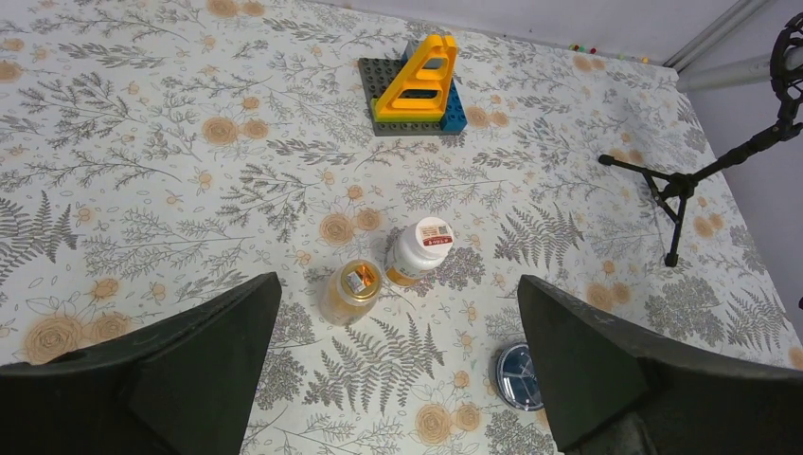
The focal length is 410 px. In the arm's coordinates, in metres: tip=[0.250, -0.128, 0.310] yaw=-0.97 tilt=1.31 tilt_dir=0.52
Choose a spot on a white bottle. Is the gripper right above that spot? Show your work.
White bottle: pixel (422, 245)
Going straight down, the gripper lands at: (311, 367)
Offset right in the image ≈ 0.083 m
Offset up in the image ≈ 0.101 m
Image right, in the arm's axes = (cos(yaw), sin(yaw)) = (cos(-0.97), sin(-0.97)) = (0.565, -0.825)
Image up, in the arm's axes = (-sin(yaw), cos(yaw)) = (0.825, 0.565)
Move = offset right · image right + offset up · image up = 0.083 · (0.565, -0.825) + 0.101 · (0.825, 0.565) = (0.130, -0.011) m
Target = tip + move = (0.250, -0.128) + (0.130, -0.011) = (0.380, -0.139) m
Length of the move = √(0.130² + (-0.011)²) = 0.130 m
Lined up (within 0.02 m)? 0.130 ≥ 0.02, so no
